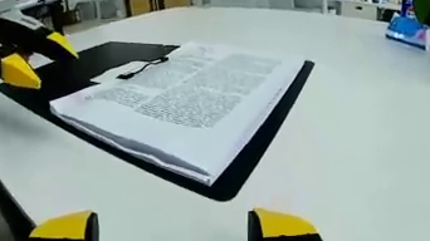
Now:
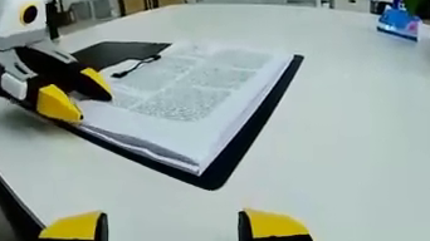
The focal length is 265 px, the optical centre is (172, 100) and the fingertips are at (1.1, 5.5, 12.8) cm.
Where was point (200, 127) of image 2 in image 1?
[210, 133]
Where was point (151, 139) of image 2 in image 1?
[158, 145]
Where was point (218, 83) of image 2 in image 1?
[227, 87]
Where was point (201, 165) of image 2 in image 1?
[212, 174]
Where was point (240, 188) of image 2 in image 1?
[250, 195]
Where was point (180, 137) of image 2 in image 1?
[189, 144]
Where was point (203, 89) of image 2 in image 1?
[212, 93]
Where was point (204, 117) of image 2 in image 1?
[214, 123]
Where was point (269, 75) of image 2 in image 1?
[280, 81]
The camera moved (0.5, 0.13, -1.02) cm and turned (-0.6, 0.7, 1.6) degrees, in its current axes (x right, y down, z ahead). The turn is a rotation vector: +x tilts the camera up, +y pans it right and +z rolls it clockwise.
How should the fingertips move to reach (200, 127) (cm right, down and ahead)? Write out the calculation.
Match in image 1: (210, 133)
Lens distortion: small
Corrected for the turn = (210, 133) rotated by (0.6, -0.7, -1.6) degrees = (208, 129)
Disparity in x = 208 - 200 = 8 px, too small to triangulate
Depth by eye ≈ 21.5 cm
Right of the camera = (x - centre x) * depth / focal length = (200 - 172) * 21.5 / 265 = 2.3 cm
Down from the camera = (y - centre y) * depth / focal length = (127 - 100) * 21.5 / 265 = 2.2 cm
Offset = (right, down, depth) - fingertips = (2.3, 2.2, 21.5) - (1.1, 5.5, 12.8) = (1.2, -3.3, 8.7) cm
Is that point where the fingertips would close? no
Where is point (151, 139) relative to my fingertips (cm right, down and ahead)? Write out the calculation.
Match in image 1: (158, 145)
Lens distortion: small
Corrected for the turn = (158, 145) rotated by (0.6, -0.7, -1.6) degrees = (156, 143)
Disparity in x = 156 - 151 = 5 px, too small to triangulate
Depth by eye ≈ 20.4 cm
Right of the camera = (x - centre x) * depth / focal length = (151 - 172) * 20.4 / 265 = -1.6 cm
Down from the camera = (y - centre y) * depth / focal length = (139 - 100) * 20.4 / 265 = 3.0 cm
Offset = (right, down, depth) - fingertips = (-1.6, 3.0, 20.4) - (1.1, 5.5, 12.8) = (-2.7, -2.5, 7.6) cm
Is that point where the fingertips would close? no
